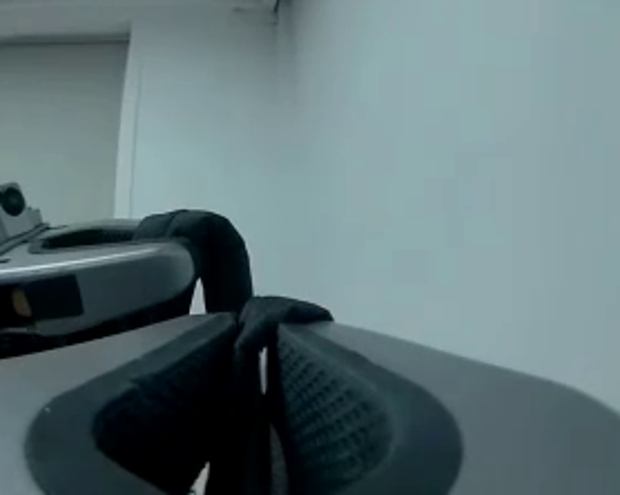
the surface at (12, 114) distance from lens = 1.93 m
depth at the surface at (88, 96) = 2.09 m
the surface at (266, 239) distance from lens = 2.29 m
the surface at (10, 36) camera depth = 1.79 m
